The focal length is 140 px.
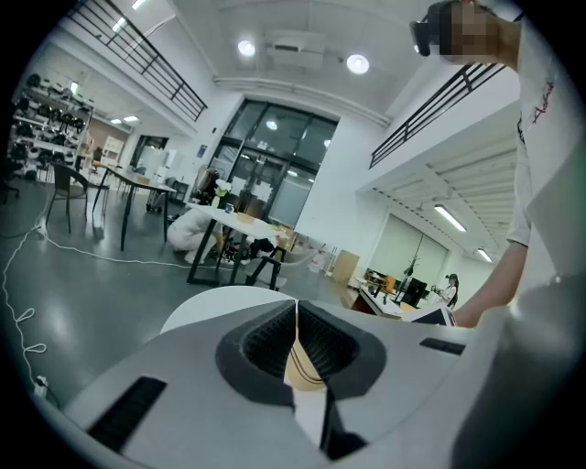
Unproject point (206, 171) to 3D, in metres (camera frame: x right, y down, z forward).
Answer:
(-2.596, -1.751, 3.484)

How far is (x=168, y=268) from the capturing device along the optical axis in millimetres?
1121

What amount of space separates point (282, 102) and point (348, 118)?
2.264 metres

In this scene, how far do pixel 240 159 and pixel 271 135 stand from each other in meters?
1.315

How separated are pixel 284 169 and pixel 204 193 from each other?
2.476 metres

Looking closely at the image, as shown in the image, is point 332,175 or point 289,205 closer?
point 332,175

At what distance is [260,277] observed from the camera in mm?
1026

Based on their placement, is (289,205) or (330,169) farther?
(289,205)

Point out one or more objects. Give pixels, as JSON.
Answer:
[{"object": "tan container", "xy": [307, 364]}]

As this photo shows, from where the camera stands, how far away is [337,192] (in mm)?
3690

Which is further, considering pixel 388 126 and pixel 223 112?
pixel 223 112

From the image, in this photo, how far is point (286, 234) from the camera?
3254 mm

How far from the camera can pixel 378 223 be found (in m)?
3.735

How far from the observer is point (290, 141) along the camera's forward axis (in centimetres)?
399.8

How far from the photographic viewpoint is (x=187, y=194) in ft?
12.222

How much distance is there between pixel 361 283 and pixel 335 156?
3.648 metres

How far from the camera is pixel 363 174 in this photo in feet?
11.614

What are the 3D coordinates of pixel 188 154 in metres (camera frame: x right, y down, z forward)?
(-3.632, -2.623, 3.666)
